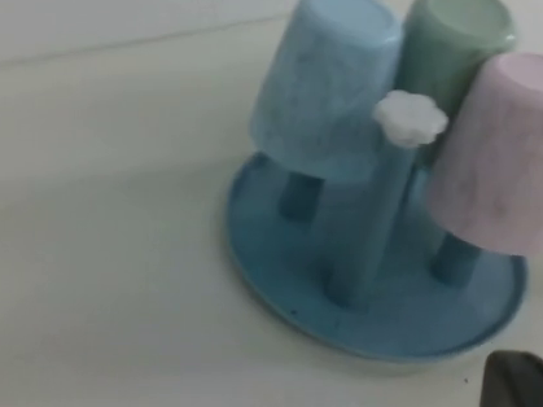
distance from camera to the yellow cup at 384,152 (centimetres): Yellow cup not visible.
blue stand pixel: 281,265
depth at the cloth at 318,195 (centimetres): No cloth in view.
